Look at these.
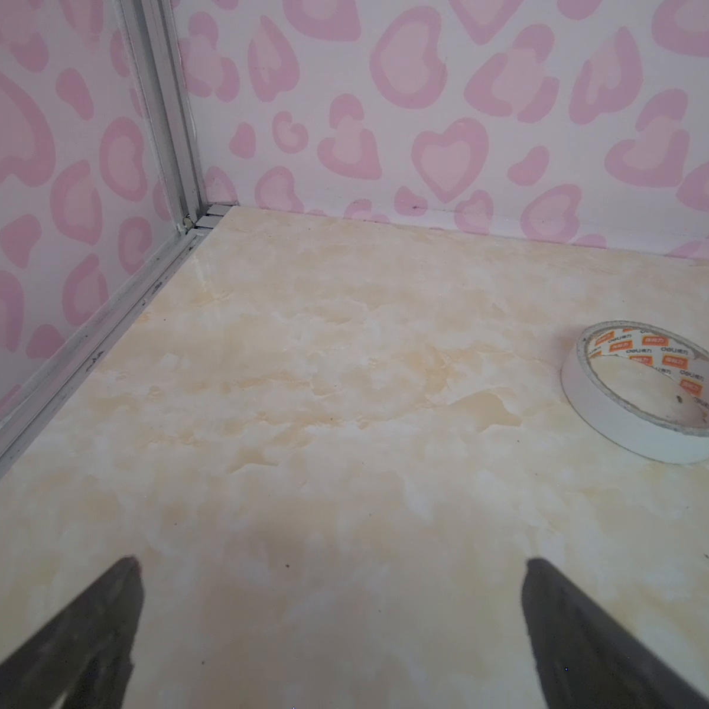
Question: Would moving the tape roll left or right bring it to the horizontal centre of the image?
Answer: Left.

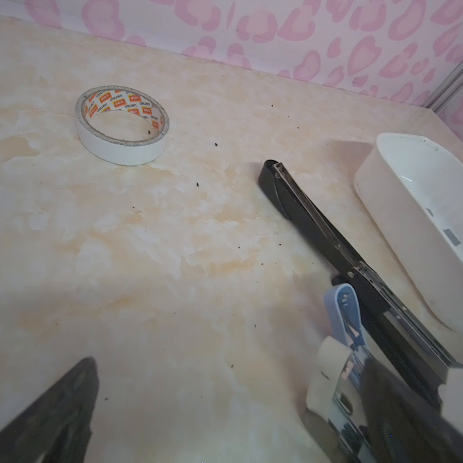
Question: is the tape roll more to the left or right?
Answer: Left.

